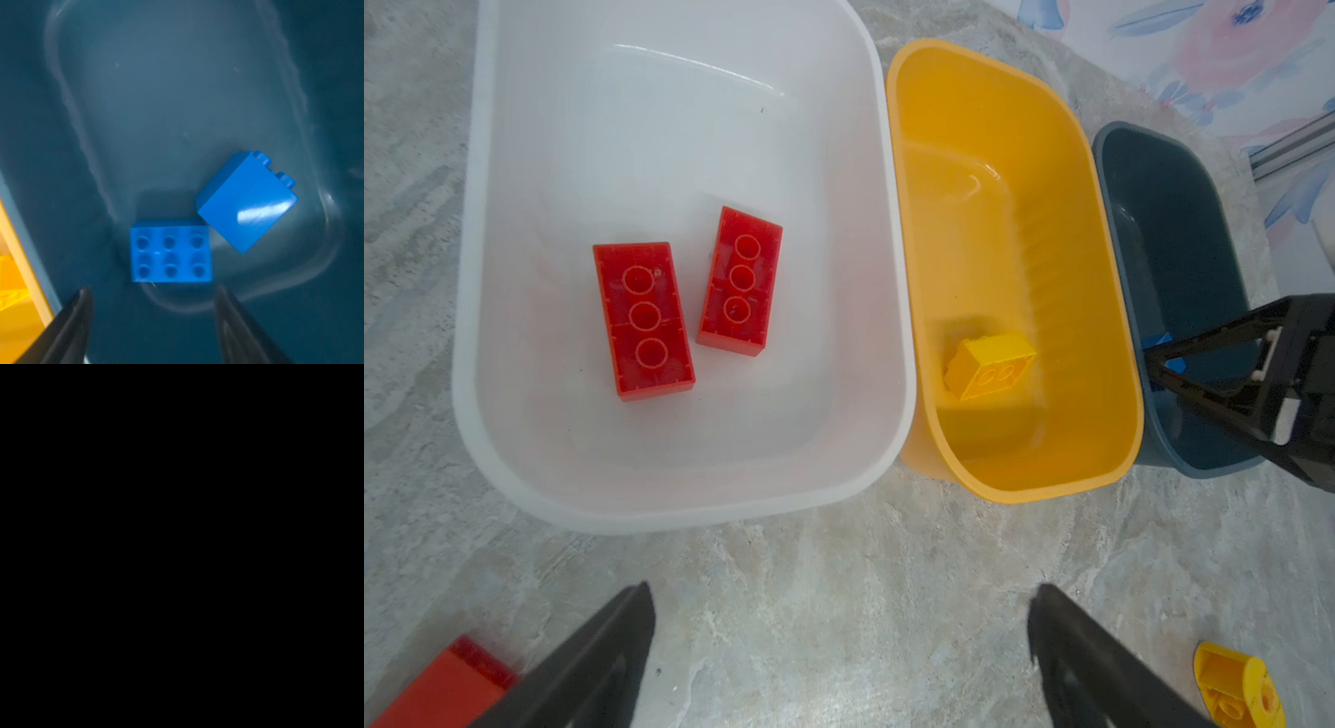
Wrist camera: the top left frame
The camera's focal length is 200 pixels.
Input: What two moves in the plane normal to the approach direction would put the TCP in line with the teal tub located at column 192, row 94?
Output: 26 mm to the right and 76 mm up, roughly.
Input: What two moves in the plane normal to the approach direction would put the TCP in line with the tipped blue brick located at column 247, row 201?
Output: 49 mm to the right and 32 mm up, roughly.
Input: How far forward, along the gripper's axis, is the tipped blue brick located at column 247, row 201 from the tips of the jaws?
Output: Still 26 mm.
